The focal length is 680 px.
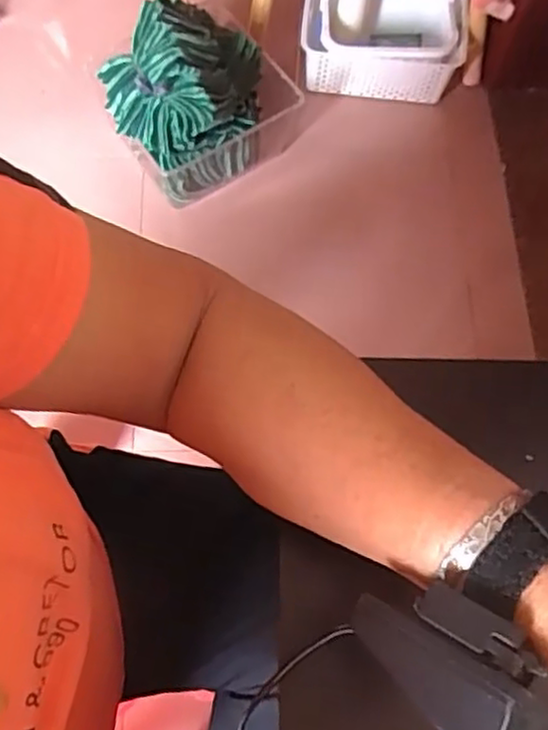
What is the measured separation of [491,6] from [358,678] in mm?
1291

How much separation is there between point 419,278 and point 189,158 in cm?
49.6

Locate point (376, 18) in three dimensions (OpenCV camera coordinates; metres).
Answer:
(0.206, -0.709, 1.461)

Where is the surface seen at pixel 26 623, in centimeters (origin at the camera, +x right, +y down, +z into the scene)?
(-10.3, 10.8, 27.1)

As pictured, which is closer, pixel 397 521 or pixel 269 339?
pixel 397 521

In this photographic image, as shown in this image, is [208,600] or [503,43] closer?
[208,600]

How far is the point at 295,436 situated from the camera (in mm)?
295

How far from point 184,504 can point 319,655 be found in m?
0.154

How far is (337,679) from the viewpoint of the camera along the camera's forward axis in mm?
387

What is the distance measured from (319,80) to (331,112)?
6.5cm

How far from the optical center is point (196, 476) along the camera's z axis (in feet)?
1.719

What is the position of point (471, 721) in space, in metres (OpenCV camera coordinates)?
(0.063, 0.116, 0.217)

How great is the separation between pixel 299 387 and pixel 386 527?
71 mm

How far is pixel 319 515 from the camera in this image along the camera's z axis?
29.8 cm

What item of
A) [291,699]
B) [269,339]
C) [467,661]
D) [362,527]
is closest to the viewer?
[467,661]

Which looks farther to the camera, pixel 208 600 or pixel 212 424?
pixel 208 600

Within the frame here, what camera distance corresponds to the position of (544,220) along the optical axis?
1359 mm

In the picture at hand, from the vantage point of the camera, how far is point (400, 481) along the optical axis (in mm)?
270

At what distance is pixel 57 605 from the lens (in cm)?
28.9

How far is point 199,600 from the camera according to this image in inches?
17.77

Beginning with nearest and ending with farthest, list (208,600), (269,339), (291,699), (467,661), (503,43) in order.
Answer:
(467,661) < (269,339) < (291,699) < (208,600) < (503,43)

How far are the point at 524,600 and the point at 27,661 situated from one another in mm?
197

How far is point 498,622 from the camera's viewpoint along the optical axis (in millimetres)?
227
